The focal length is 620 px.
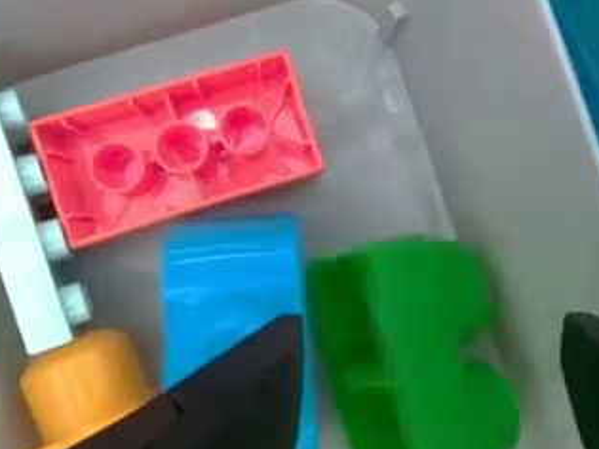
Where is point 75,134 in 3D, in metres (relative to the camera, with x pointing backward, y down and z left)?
(-0.154, -0.022, 0.053)

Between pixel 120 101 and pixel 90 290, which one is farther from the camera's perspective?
pixel 90 290

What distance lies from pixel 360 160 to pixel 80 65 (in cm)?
8.0

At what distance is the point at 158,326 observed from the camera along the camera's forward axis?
175 mm

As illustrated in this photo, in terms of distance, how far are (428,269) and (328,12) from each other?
0.275 feet

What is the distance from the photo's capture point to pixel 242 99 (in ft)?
0.525

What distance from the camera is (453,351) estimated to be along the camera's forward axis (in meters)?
0.137

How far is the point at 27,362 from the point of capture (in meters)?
0.156

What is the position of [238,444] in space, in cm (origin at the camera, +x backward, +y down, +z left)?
(-7.2, 2.5, 0.7)

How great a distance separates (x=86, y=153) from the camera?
0.504 feet

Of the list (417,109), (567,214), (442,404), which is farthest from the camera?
(417,109)

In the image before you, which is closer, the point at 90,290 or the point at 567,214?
the point at 567,214

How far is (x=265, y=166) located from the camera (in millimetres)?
156

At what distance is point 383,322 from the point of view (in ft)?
0.437

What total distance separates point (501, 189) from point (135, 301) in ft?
0.336

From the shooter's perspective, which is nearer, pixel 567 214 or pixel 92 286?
pixel 567 214

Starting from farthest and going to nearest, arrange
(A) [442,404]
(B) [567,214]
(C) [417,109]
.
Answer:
(C) [417,109]
(A) [442,404]
(B) [567,214]

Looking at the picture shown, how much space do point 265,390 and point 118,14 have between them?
0.110 m

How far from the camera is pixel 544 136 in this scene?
0.361ft

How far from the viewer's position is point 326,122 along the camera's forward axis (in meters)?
0.177

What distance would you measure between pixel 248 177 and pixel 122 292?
0.050 m

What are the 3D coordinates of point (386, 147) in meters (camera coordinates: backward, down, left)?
(-0.177, -0.022, -0.026)
